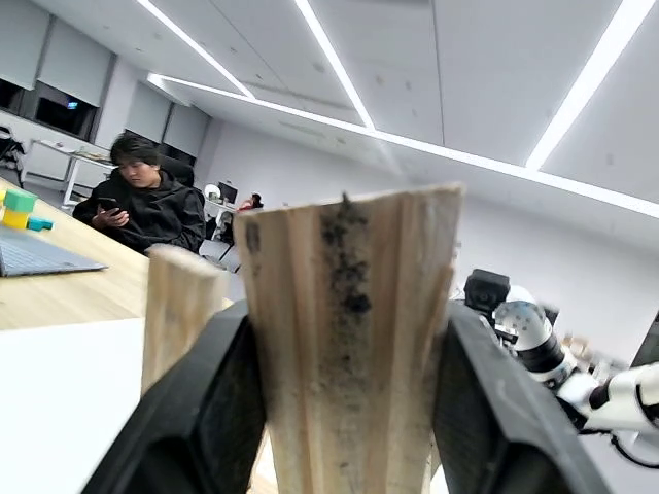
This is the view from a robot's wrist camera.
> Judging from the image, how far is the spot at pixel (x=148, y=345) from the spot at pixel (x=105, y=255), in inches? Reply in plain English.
A straight line from the spot at pixel (x=148, y=345) to the spot at pixel (x=105, y=255) would be 33.0 in long.
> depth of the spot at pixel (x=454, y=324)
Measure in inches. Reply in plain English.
The spot at pixel (x=454, y=324) lies at roughly 2.7 in from the camera.
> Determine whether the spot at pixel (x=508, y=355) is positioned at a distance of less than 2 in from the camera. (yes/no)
no
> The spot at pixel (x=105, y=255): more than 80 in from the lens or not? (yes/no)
no
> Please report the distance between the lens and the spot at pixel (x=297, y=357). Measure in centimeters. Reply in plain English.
The spot at pixel (x=297, y=357) has a depth from the camera of 7.2 cm.
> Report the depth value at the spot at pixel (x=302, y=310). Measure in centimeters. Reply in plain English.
The spot at pixel (x=302, y=310) is at a depth of 6.8 cm.
